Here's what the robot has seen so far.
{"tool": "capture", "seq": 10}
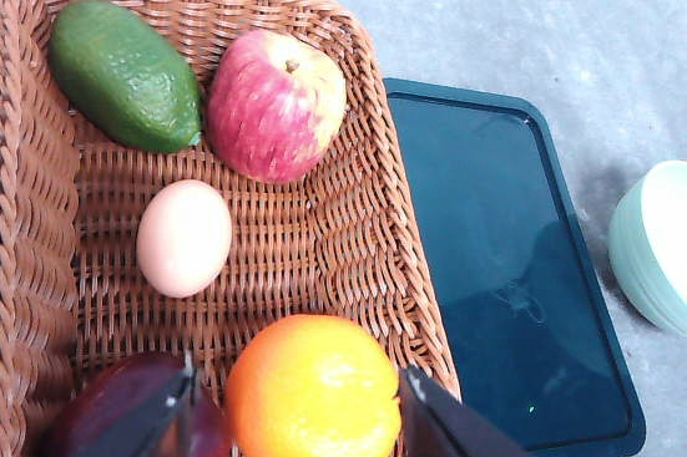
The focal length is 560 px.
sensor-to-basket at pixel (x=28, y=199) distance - 9.1 inches
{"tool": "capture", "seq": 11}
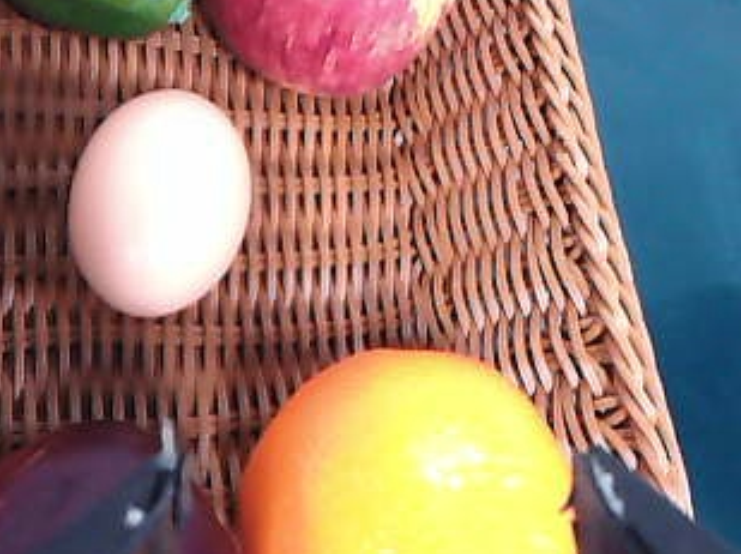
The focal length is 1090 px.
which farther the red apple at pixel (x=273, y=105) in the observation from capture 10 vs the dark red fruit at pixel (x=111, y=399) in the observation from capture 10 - The red apple
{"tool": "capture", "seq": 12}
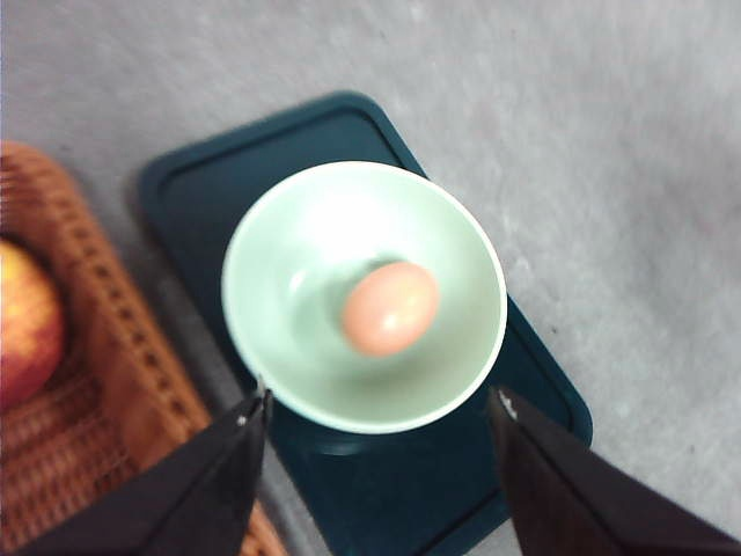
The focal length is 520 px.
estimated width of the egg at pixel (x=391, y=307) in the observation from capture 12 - 2.3 inches
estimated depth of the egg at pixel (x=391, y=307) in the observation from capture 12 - 10.9 inches
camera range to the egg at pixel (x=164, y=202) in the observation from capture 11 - 10.1 inches
